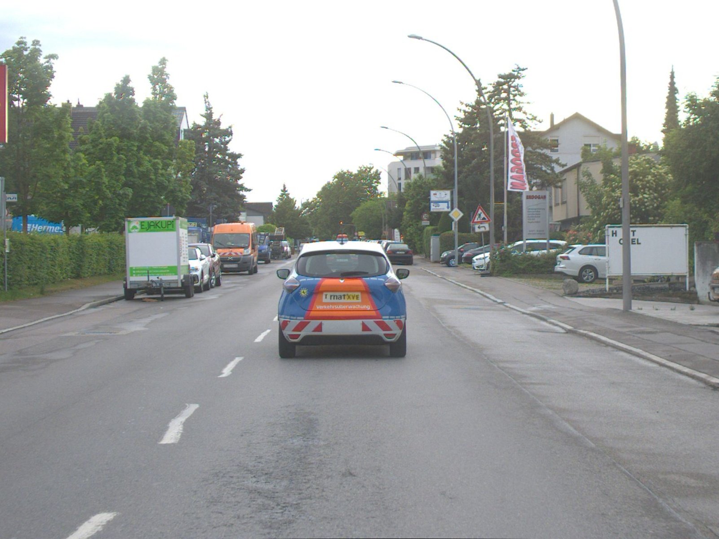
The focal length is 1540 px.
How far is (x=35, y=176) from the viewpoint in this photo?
47611 mm

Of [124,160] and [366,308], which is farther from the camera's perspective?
[124,160]

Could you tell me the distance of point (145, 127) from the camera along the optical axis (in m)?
67.4

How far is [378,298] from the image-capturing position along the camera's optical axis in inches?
772

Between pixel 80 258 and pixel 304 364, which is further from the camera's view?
pixel 80 258

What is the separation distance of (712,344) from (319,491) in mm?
14083

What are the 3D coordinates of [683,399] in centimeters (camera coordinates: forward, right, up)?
(1527, 322, -129)

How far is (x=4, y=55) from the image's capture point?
150ft

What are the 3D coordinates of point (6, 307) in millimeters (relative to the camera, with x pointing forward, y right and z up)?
(36334, -8282, -893)

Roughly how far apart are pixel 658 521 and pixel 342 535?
1850 mm

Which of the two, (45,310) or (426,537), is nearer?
(426,537)

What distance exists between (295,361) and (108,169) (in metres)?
36.0

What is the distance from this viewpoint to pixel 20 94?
1583 inches

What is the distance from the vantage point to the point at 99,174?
54995 millimetres

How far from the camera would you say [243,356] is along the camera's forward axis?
67.8 feet

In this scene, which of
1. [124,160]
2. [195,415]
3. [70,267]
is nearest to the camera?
[195,415]

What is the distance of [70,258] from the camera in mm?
49941

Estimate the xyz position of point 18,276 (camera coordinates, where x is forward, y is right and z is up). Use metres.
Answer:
(42.34, -9.34, -0.20)

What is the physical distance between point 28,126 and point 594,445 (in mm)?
36445

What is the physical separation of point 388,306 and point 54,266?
2913 cm

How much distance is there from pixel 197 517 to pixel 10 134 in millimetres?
32913

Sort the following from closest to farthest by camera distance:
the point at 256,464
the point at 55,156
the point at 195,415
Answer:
the point at 256,464
the point at 195,415
the point at 55,156

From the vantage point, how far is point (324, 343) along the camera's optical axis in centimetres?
1952
